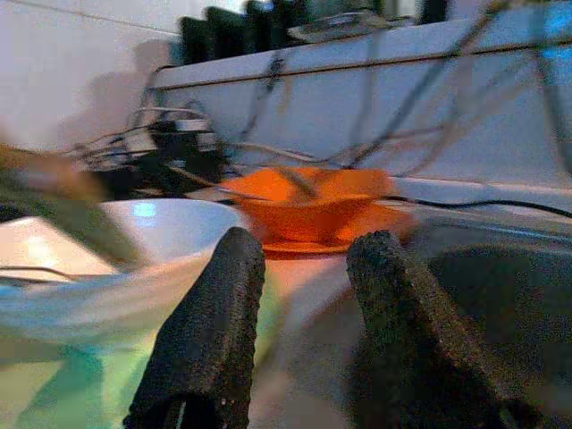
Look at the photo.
The surface at 362,274 to the surface at 347,346, how far? Answer in millimeters.
Answer:
~141 mm
Tell me the distance from the viewpoint to the orange bowl at 313,201. Answer in millimeters.
Answer:
About 325 mm.
The white bowl at 179,228 is how far from the camera? Answer in millimeters.
Answer:
265 mm or so.
